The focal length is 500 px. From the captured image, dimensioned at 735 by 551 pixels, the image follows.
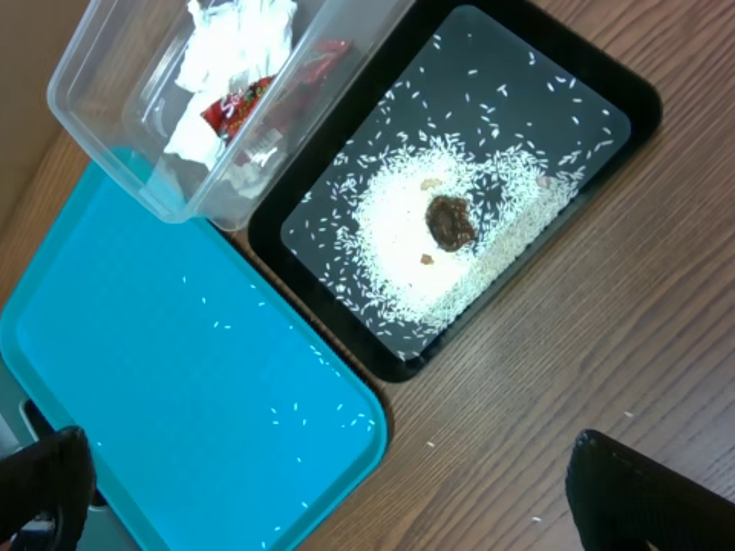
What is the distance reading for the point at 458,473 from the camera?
0.41m

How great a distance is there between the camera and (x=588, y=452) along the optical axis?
0.301 feet

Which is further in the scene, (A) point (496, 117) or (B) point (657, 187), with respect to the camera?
(A) point (496, 117)

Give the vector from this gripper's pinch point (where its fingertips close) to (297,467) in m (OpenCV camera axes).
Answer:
(-0.056, 0.141, 0.354)

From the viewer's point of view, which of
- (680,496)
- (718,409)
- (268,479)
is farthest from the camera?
(268,479)

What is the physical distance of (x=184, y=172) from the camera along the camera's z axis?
0.47 metres

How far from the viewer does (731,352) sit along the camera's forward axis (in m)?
0.35

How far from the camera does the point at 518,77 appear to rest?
1.255 ft

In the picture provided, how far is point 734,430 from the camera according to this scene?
13.92 inches

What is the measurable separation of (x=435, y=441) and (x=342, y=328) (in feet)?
0.40

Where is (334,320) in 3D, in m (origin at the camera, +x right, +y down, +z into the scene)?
(-0.030, 0.039, 0.434)

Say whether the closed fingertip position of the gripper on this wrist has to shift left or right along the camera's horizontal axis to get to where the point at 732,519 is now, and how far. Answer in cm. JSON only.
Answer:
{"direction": "right", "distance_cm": 5.3}

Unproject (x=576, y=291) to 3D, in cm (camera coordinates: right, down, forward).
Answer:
(15.3, 1.2, 37.8)

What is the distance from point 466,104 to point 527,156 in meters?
0.06

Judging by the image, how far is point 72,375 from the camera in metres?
0.53

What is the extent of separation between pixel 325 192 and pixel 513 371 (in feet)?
0.70

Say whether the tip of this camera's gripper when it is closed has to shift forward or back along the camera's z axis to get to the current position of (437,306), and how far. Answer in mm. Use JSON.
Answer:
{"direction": "forward", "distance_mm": 312}

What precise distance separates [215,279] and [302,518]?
0.772 ft

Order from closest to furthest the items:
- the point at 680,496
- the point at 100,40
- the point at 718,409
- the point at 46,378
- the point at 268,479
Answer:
1. the point at 680,496
2. the point at 718,409
3. the point at 100,40
4. the point at 268,479
5. the point at 46,378

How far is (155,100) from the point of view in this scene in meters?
0.47

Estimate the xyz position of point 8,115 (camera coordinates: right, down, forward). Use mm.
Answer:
(-365, -163, 473)

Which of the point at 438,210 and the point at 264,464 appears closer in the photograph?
the point at 438,210

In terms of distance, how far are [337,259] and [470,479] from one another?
210 mm

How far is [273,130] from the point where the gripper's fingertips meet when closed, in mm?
328

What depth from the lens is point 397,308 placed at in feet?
1.37

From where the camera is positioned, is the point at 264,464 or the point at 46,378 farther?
the point at 46,378

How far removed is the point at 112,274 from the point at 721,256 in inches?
20.90
